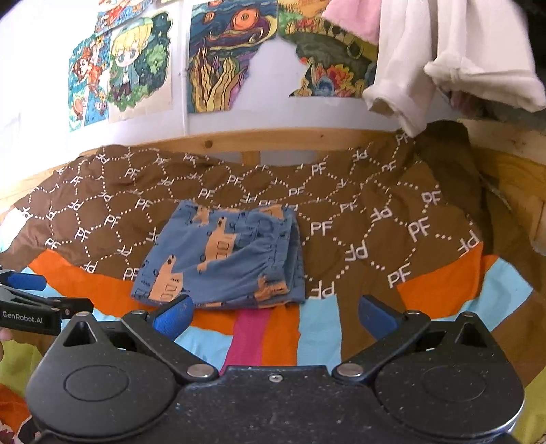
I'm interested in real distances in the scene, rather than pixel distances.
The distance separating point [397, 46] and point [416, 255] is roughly 32.2 centimeters.
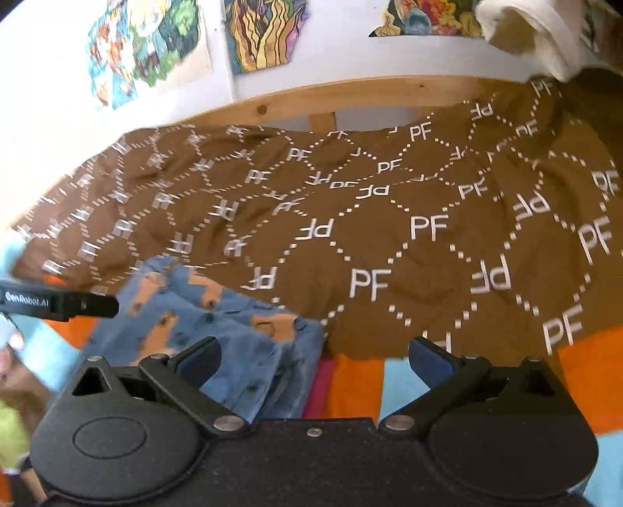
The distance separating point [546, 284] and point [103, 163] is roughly 62.8 centimeters.
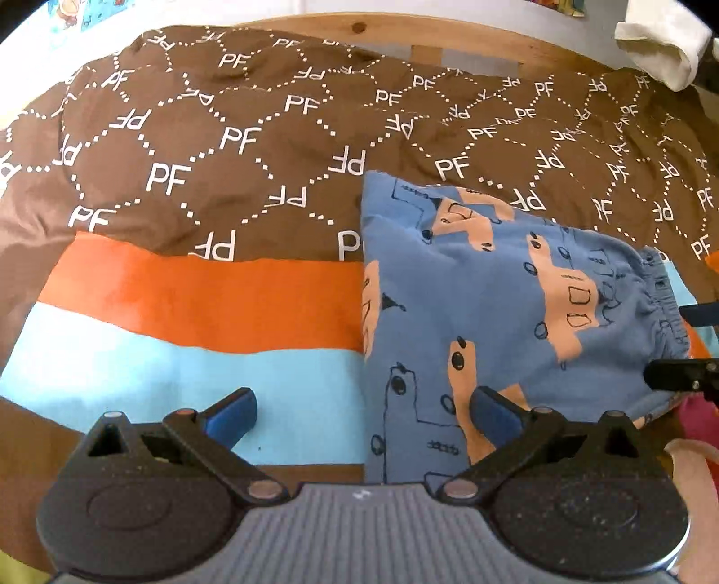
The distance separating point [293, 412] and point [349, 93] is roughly 35.4 centimeters.
